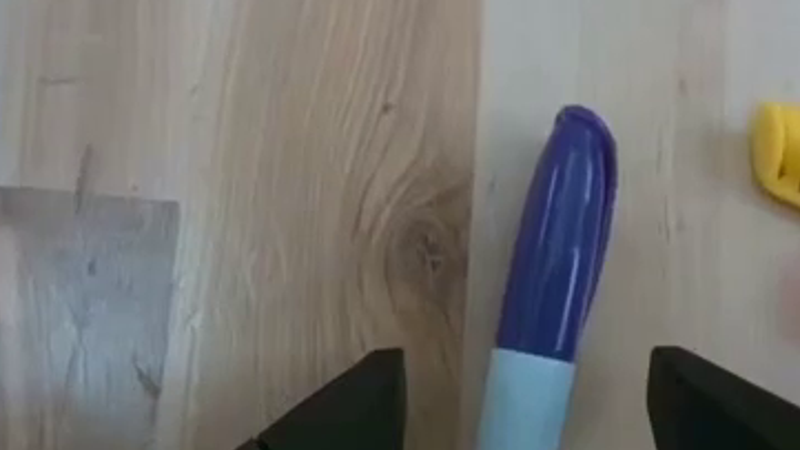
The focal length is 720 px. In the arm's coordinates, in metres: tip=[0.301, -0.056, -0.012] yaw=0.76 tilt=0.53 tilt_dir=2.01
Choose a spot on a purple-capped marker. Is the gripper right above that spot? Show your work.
Purple-capped marker: pixel (559, 251)
Spot straight below the gripper: (534, 385)
Offset right in the image ≈ 0.002 m
Offset up in the image ≈ 0.019 m
Image right, in the arm's axes = (cos(yaw), sin(yaw)) = (cos(0.76), sin(0.76)) = (0.725, 0.689)
Image up, in the arm's axes = (-sin(yaw), cos(yaw)) = (-0.689, 0.725)
Move = offset right * image right + offset up * image up = 0.002 * (0.725, 0.689) + 0.019 * (-0.689, 0.725) = (-0.012, 0.015) m
New position = tip + move = (0.301, -0.056) + (-0.012, 0.015) = (0.289, -0.041) m
Length of the move = sqrt((-0.012)^2 + 0.015^2) = 0.019 m
Lined up (within 0.02 m)? 0.019 < 0.02, so yes
